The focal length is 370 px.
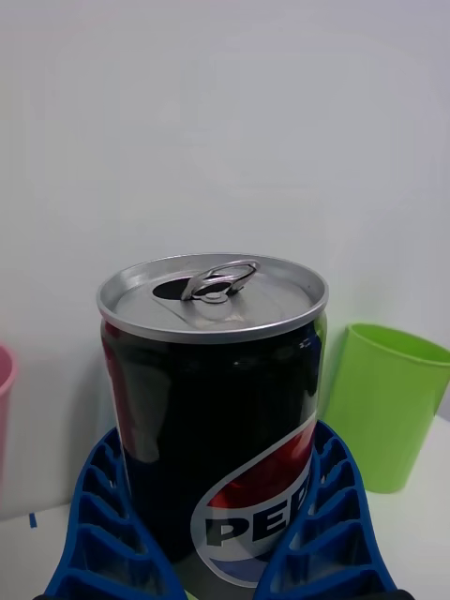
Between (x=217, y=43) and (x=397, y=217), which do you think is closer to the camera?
(x=217, y=43)

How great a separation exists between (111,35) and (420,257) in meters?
0.597

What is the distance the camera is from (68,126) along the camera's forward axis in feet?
1.045

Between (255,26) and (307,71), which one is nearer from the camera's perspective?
(255,26)

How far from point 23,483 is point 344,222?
0.523 m

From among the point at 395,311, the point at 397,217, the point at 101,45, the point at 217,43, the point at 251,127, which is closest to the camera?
the point at 101,45

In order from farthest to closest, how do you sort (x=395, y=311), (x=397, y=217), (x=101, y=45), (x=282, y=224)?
(x=395, y=311), (x=397, y=217), (x=282, y=224), (x=101, y=45)

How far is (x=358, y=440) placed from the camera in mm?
558

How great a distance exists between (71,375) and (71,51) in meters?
0.301

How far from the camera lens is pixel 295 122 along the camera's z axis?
0.441 meters

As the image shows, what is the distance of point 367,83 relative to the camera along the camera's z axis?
48.2 centimetres

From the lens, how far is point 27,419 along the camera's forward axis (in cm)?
37.8

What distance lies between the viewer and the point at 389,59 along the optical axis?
19.21 inches

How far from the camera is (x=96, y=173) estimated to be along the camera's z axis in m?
0.342

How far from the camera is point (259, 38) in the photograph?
1.267 ft

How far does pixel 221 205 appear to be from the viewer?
423 millimetres

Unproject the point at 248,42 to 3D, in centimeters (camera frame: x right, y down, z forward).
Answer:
(2.6, -27.1, 38.2)

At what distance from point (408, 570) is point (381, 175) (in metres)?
0.520

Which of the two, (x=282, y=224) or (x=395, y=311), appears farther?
(x=395, y=311)

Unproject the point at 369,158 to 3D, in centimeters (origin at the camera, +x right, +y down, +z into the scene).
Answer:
(21.0, -20.5, 52.6)

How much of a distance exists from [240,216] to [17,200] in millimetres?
235

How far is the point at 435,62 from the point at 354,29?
0.565ft

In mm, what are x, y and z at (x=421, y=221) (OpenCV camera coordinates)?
(343, -139, 636)
